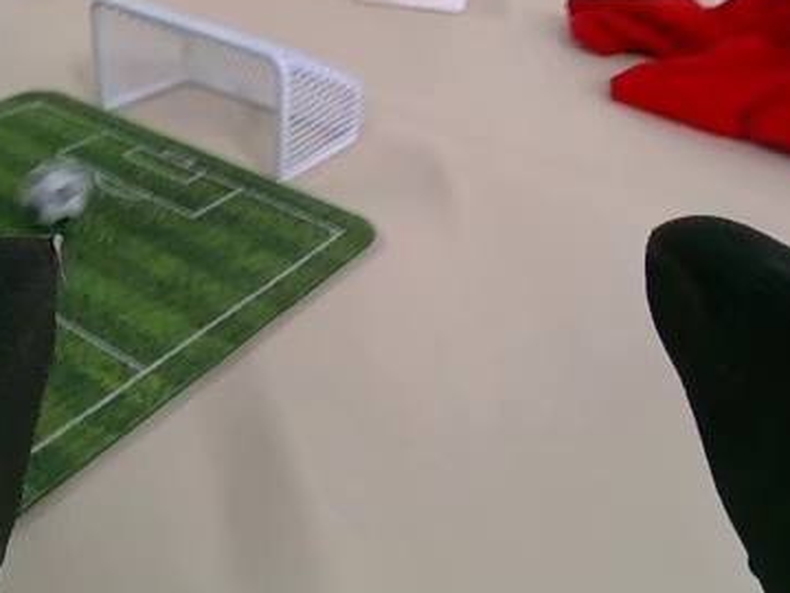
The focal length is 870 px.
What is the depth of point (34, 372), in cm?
9.2
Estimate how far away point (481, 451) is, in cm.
24.6
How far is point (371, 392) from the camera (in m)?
0.264
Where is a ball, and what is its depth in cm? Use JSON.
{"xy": [60, 189], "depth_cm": 32.8}
